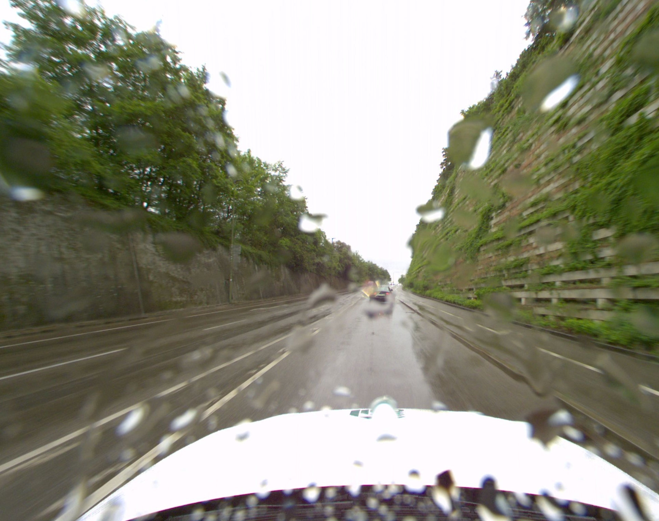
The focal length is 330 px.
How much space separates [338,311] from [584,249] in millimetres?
11715

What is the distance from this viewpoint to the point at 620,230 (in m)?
8.09

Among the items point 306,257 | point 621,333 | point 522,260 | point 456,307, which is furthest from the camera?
point 306,257

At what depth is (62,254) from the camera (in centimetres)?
1266

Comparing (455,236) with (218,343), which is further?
(455,236)

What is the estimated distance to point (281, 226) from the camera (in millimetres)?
37606

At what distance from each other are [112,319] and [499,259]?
1752 cm

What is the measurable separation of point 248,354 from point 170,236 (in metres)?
13.1

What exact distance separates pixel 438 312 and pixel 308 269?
26.8 meters

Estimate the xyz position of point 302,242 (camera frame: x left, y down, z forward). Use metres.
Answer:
(2.87, -1.99, 38.88)

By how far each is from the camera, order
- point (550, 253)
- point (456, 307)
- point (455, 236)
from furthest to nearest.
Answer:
point (455, 236) → point (456, 307) → point (550, 253)

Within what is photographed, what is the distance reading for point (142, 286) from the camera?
15.6m

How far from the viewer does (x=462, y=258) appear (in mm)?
24310

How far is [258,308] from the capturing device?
20061mm

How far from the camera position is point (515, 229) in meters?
15.4

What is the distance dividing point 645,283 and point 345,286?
5672cm

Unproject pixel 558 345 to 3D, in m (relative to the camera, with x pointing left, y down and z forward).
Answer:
(-5.30, 1.92, 6.92)

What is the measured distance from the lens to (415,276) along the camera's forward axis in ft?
158

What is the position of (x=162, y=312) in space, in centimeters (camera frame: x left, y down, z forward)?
(756, 243, 1635)

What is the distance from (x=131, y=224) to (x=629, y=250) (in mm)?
18421

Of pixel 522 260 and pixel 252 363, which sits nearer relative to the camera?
pixel 252 363

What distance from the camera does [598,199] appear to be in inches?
363

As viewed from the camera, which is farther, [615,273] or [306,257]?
[306,257]
